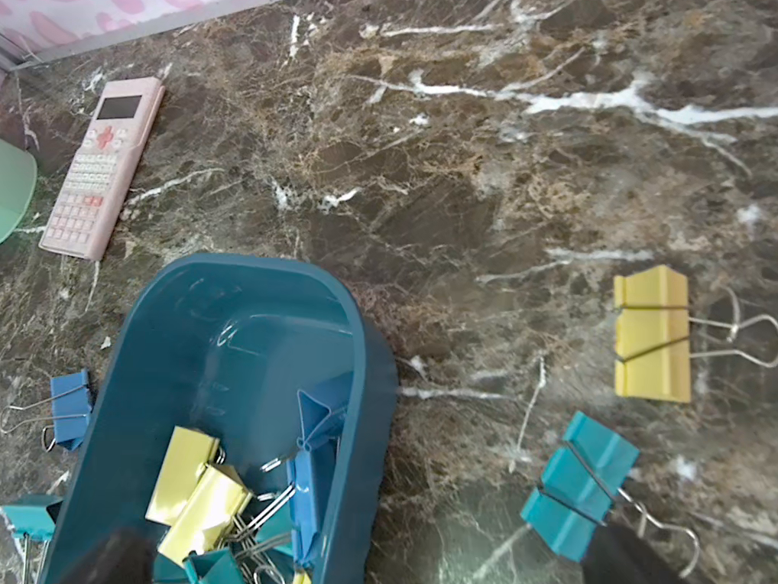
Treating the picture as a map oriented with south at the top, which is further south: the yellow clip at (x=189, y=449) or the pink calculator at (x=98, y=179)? the pink calculator
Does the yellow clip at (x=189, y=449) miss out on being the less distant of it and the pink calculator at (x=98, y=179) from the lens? no
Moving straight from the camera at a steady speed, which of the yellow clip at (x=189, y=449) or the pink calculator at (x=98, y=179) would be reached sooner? the yellow clip
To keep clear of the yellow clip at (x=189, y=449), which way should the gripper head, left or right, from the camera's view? right
